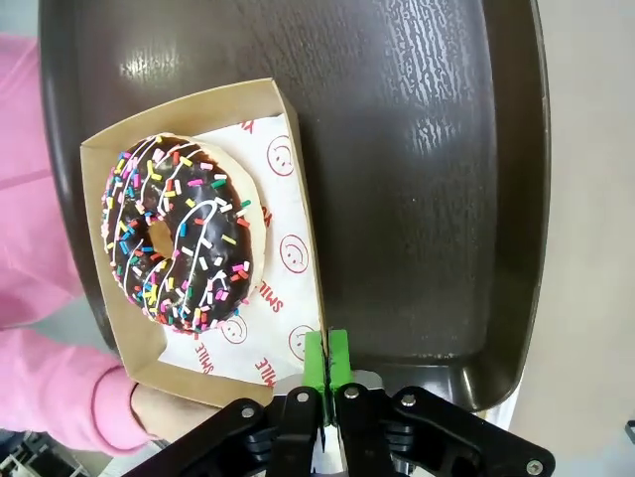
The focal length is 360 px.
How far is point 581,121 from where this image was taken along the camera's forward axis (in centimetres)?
27.9

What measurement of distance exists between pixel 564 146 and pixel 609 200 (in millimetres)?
84

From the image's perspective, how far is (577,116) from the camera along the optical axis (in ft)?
0.915

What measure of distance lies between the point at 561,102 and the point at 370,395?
34.2 centimetres

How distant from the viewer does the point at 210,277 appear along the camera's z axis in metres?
0.141

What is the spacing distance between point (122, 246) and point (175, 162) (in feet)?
0.169

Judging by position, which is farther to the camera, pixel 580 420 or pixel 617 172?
pixel 580 420

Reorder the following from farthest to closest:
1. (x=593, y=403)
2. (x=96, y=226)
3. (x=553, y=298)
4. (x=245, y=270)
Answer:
(x=593, y=403) → (x=553, y=298) → (x=96, y=226) → (x=245, y=270)

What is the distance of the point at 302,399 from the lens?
0.100 m

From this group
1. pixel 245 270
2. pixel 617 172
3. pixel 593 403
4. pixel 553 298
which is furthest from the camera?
pixel 593 403

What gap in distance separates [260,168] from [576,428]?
58.3 centimetres

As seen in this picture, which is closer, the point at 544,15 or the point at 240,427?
the point at 240,427

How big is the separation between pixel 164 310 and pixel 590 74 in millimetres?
416

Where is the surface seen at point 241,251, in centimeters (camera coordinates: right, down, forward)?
(-3.0, 0.3, 14.1)

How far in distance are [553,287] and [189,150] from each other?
0.392 m

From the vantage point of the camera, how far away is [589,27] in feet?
0.785

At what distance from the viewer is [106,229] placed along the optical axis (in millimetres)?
158

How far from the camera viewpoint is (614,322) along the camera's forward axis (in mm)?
333

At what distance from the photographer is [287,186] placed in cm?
15.6

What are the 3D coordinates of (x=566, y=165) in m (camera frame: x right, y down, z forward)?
(0.255, -0.080, 0.300)

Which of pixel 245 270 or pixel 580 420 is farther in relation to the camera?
pixel 580 420

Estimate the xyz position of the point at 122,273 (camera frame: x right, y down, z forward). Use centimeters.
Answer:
(-9.5, 1.5, 15.8)

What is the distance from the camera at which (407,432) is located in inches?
3.62
